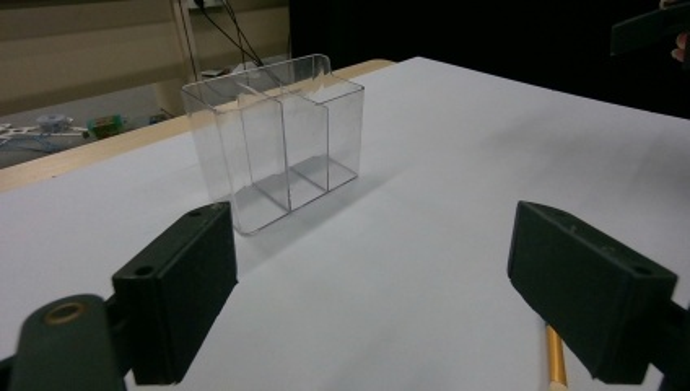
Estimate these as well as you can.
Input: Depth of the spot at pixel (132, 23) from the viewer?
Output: Estimated at 133.7 centimeters.
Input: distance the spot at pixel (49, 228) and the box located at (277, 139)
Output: It comes to 19.0 centimeters.
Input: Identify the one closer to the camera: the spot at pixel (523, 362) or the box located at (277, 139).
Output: The spot at pixel (523, 362) is nearer.
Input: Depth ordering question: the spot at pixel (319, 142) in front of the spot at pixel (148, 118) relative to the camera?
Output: Yep.
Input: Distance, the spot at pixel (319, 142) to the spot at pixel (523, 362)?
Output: 19.4 centimeters or so.
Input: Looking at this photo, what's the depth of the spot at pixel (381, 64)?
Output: It's roughly 70.4 centimeters from the lens.
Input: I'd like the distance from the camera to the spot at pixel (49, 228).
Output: Roughly 26.6 centimeters from the viewpoint.
